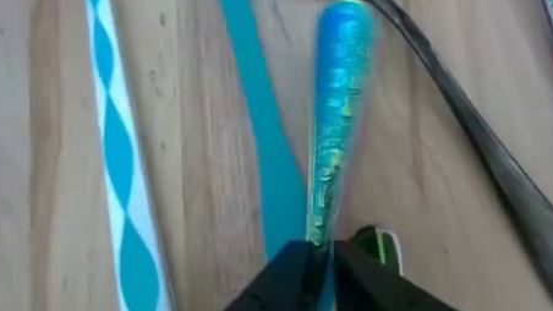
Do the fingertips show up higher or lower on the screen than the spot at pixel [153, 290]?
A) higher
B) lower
A
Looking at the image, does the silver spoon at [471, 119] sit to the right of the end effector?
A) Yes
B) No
A
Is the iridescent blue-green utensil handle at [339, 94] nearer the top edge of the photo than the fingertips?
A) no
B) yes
B
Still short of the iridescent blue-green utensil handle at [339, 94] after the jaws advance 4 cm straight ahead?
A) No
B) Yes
A
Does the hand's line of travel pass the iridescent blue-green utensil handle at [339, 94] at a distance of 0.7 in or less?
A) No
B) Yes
A
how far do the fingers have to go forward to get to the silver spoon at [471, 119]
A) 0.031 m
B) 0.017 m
B
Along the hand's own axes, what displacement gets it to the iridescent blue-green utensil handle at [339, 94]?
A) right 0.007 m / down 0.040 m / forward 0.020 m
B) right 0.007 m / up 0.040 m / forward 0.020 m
B
